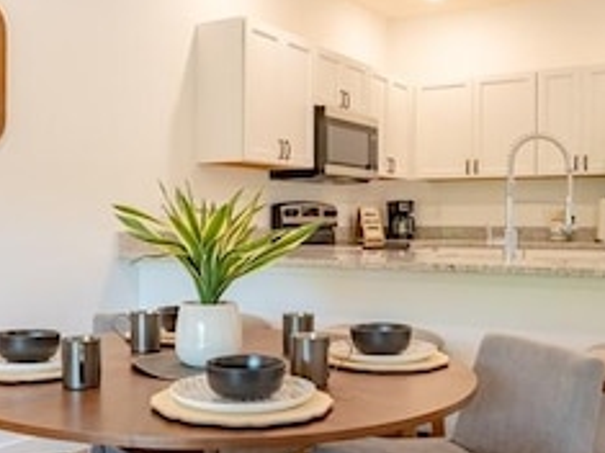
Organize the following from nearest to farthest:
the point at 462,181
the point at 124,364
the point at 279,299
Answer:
the point at 124,364 → the point at 279,299 → the point at 462,181

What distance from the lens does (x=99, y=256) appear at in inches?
138

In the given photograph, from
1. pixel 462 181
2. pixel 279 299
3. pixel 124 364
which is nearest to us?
pixel 124 364

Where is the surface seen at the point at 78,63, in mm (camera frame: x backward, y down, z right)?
(-3407, -717, -994)

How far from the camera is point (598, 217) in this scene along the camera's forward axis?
5.49m

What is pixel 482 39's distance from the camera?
592 cm

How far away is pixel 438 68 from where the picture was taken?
608cm

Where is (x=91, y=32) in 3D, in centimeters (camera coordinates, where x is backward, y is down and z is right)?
(-347, -87, -95)

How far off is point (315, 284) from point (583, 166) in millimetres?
2822

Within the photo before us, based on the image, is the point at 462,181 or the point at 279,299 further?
the point at 462,181

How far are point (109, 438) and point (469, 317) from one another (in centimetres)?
201

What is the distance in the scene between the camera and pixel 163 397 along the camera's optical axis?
137cm

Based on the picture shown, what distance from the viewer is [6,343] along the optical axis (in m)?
1.67

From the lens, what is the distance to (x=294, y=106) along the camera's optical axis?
14.5ft

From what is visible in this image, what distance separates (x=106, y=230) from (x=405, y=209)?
3.05 metres

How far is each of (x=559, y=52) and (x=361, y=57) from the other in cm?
136

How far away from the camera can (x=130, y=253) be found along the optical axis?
3645 millimetres

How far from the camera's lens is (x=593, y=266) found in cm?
269

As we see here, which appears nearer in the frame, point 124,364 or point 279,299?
point 124,364

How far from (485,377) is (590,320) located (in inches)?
35.9

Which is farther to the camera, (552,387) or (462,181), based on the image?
(462,181)

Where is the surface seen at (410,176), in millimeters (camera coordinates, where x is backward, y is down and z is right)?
(-5988, -370, 791)

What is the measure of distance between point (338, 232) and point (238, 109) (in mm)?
1649
